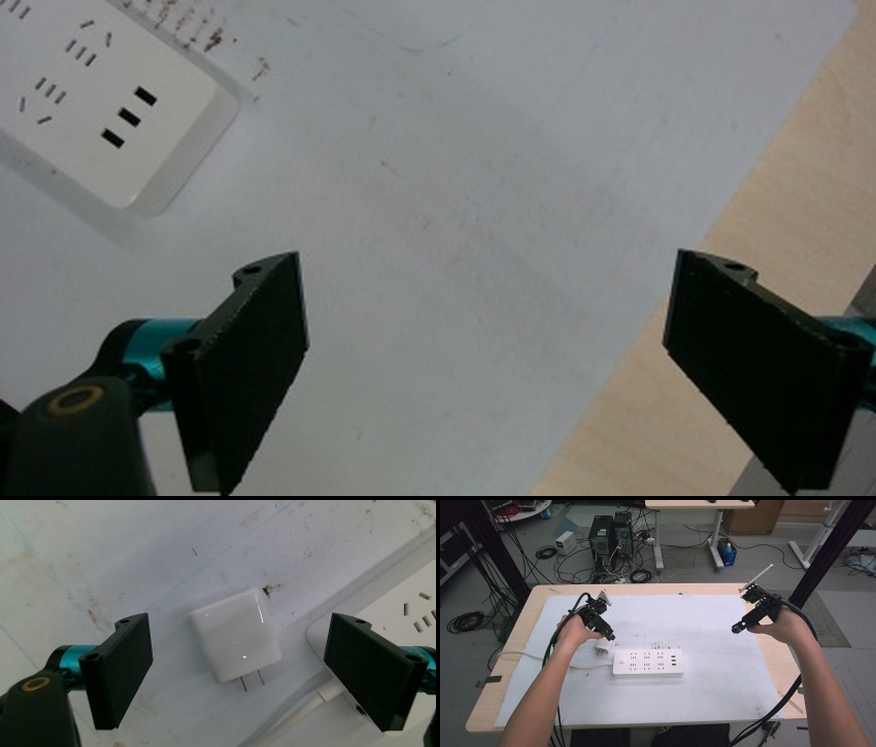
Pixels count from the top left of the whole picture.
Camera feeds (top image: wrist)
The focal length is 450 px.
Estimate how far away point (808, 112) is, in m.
0.27
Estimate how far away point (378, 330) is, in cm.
25.8
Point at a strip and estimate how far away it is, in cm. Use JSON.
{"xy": [98, 98], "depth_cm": 23.1}
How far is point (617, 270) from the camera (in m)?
0.26
